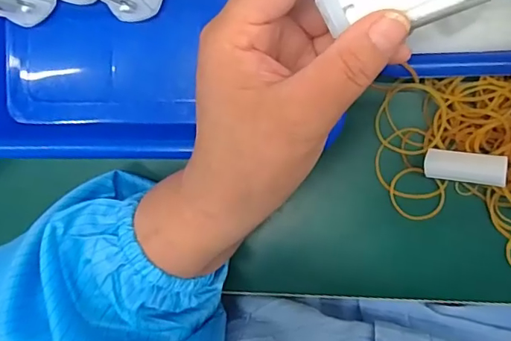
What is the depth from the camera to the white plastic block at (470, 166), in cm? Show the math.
Edge pixels: (423, 163), (507, 172)
Physical span across the view ≈ 5.0 cm
Span in pixels = √((507 − 423)² + (172 − 163)²) = 84 px
Focal length ≈ 490 px
Depth = focal length × physical span ÷ span in pixels = 490 × 5.0 ÷ 84 = 29.2 cm
